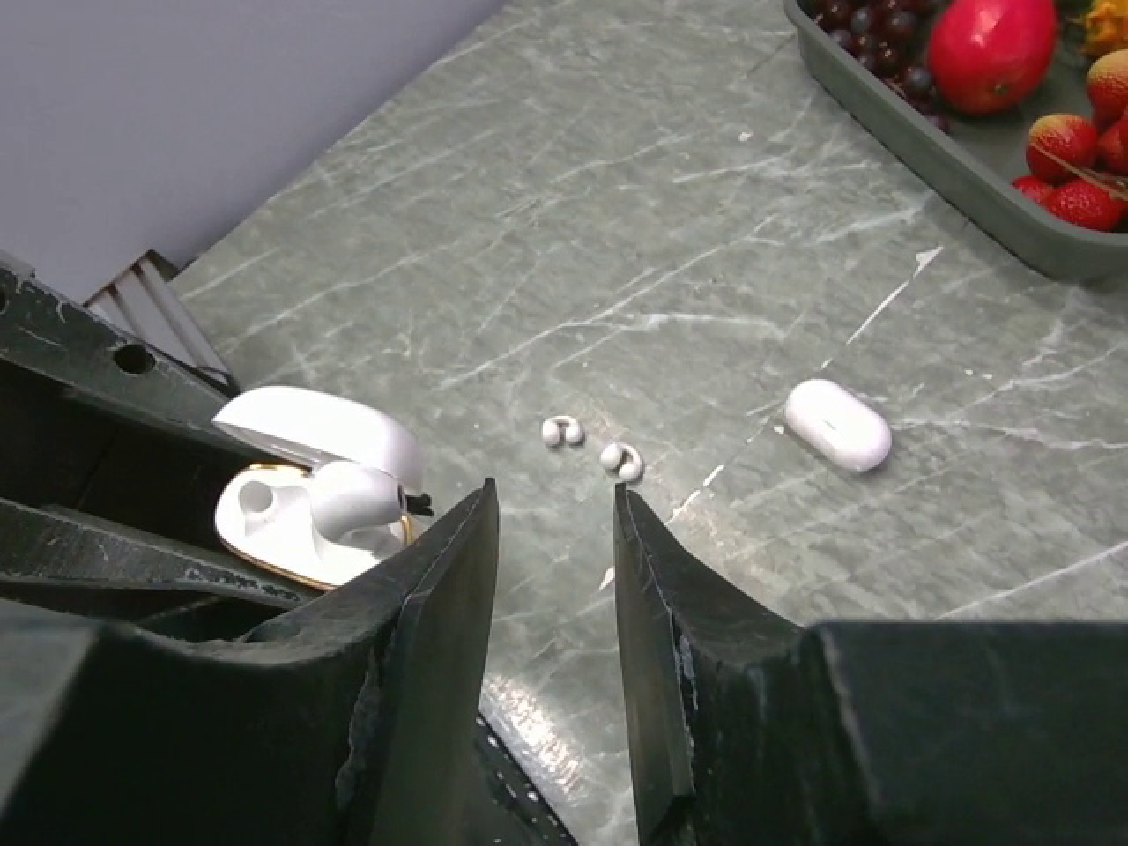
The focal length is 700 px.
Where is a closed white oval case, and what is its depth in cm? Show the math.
Location: (838, 425)
Endpoints: (790, 391), (885, 459)
Span in the image = sqrt((885 - 790)**2 + (459 - 391)**2) = 117 px
Actual span ~ 6.7 cm
Distance = focal length * actual span / span in the image = 700 * 6.7 / 117 = 40.1 cm
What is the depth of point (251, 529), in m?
0.160
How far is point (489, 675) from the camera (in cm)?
42.3
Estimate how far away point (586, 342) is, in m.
0.507
